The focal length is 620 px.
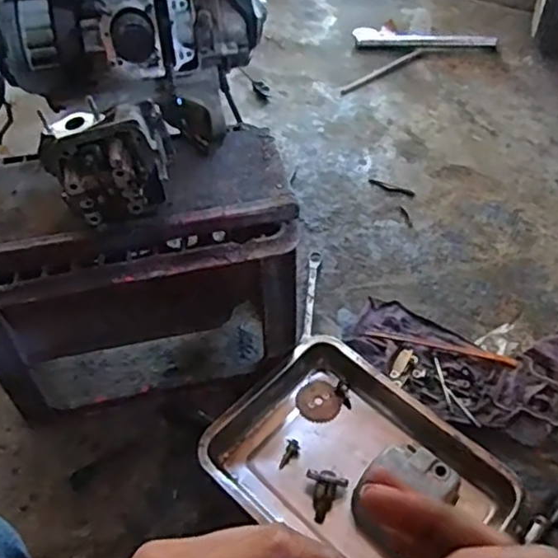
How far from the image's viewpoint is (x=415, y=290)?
3.428ft

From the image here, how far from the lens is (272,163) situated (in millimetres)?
797

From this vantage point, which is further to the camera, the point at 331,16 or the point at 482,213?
the point at 331,16

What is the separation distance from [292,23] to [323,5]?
0.377 feet

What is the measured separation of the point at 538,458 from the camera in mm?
842

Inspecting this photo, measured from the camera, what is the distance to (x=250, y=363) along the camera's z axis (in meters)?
0.950

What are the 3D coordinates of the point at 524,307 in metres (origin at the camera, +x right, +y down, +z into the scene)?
(0.392, 0.045, 1.006)

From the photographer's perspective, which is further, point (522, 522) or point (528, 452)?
point (528, 452)

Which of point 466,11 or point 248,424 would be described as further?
point 466,11

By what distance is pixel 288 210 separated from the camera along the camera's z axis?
749mm

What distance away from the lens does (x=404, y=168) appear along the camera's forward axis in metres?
1.241

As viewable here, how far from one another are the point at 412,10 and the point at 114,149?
47.93 inches

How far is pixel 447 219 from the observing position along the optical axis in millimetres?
1163

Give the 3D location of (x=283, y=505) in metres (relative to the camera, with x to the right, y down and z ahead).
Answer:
(0.006, 0.291, 0.813)

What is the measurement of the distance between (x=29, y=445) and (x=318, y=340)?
426 mm

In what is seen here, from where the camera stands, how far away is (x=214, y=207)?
741mm

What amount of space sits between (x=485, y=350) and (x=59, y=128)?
2.202ft

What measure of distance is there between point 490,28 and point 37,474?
1422mm

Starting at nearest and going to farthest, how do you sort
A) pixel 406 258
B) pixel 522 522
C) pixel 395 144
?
1. pixel 522 522
2. pixel 406 258
3. pixel 395 144

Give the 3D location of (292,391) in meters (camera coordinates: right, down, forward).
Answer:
(0.019, 0.160, 0.896)

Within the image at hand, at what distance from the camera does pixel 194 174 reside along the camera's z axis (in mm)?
812

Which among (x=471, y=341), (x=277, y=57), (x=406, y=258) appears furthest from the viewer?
(x=277, y=57)

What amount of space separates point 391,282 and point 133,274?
19.49 inches
